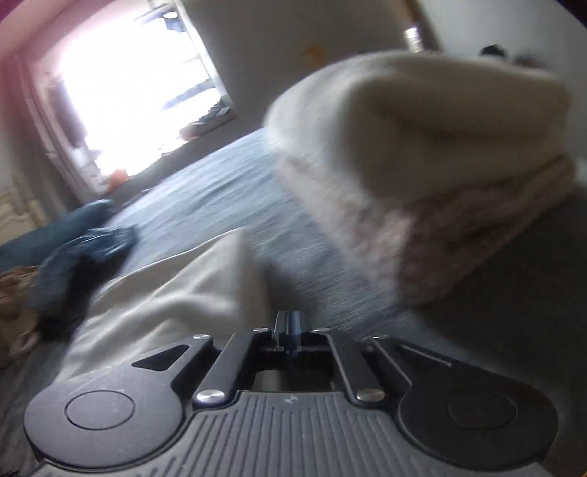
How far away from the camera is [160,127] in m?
2.425

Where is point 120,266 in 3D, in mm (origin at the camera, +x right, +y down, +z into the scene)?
(-356, 27, 499)

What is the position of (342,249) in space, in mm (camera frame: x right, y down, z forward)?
(39, -3, 209)

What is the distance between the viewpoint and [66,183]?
1.662 meters

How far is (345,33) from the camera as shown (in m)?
1.711

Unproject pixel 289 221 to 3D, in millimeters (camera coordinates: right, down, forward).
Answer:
(-2, -36, 314)

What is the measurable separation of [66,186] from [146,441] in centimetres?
252.8

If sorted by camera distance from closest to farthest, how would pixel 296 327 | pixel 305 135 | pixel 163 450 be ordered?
pixel 163 450
pixel 296 327
pixel 305 135

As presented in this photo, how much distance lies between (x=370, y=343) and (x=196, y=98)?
117.57 inches

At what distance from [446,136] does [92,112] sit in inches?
124.57

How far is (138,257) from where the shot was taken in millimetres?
482

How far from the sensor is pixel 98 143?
7.427 ft

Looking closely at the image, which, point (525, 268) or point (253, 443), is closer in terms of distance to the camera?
point (253, 443)

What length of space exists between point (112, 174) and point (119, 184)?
155 mm

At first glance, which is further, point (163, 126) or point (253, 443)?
point (163, 126)

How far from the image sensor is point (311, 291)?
0.199 metres

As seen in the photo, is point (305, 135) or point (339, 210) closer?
point (305, 135)

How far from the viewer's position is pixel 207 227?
16.83 inches

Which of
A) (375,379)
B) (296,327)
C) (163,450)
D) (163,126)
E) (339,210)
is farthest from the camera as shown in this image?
(163,126)

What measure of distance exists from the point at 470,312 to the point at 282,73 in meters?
2.253

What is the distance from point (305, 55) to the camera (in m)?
1.781

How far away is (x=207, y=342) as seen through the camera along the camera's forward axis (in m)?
0.083

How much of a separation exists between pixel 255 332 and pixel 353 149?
0.086m
